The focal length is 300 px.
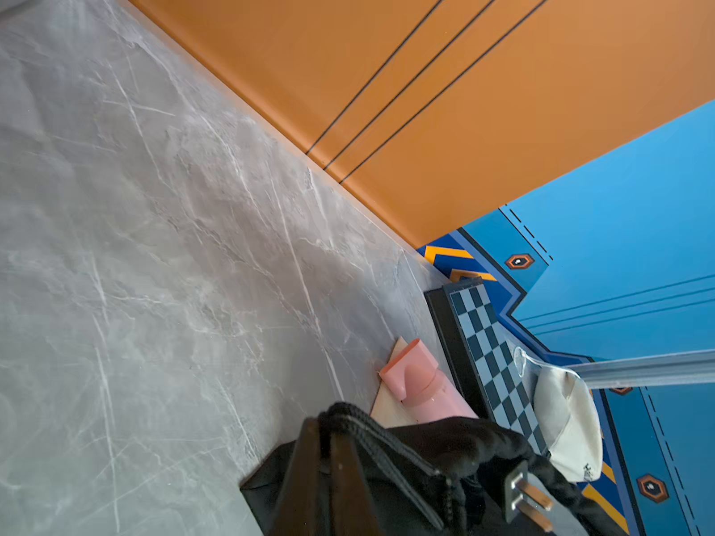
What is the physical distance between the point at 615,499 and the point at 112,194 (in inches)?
40.96

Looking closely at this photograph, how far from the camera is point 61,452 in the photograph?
0.181 metres

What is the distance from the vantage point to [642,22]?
315 mm

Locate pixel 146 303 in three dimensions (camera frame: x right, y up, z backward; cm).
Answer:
(-18.2, -2.9, -24.1)

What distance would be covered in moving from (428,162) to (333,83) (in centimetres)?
17.5

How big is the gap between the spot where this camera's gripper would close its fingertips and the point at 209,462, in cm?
20.9

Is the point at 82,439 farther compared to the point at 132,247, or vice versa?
the point at 132,247

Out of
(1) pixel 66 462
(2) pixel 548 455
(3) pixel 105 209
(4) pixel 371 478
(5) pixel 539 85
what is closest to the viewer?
(4) pixel 371 478

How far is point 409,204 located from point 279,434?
0.387m

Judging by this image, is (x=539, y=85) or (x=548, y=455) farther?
(x=548, y=455)

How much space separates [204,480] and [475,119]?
469 mm

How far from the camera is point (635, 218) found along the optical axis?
48.9 cm

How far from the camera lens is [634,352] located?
0.760 meters

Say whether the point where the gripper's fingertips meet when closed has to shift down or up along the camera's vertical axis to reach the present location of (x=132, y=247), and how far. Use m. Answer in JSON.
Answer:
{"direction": "up", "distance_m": 0.066}

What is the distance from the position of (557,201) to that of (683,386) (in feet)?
1.892

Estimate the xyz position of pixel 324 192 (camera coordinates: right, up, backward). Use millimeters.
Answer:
(-52, 106, -447)

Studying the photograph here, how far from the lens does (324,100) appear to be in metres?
0.409

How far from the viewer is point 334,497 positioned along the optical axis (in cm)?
6.5

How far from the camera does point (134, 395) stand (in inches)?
8.57

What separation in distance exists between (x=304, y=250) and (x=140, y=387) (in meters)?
0.221

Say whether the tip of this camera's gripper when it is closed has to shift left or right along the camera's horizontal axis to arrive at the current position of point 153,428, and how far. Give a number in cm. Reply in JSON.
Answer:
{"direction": "left", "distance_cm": 14.9}

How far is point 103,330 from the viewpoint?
0.216m

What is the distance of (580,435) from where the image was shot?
621 millimetres

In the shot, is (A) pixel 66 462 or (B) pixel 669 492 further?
(B) pixel 669 492

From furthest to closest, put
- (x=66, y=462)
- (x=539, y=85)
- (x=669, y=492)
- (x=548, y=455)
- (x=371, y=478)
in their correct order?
(x=669, y=492) → (x=548, y=455) → (x=539, y=85) → (x=66, y=462) → (x=371, y=478)

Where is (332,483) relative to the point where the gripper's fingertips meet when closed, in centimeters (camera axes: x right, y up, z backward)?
(0.4, 0.3, 2.7)

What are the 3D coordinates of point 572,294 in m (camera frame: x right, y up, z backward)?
(0.418, -0.048, -0.643)
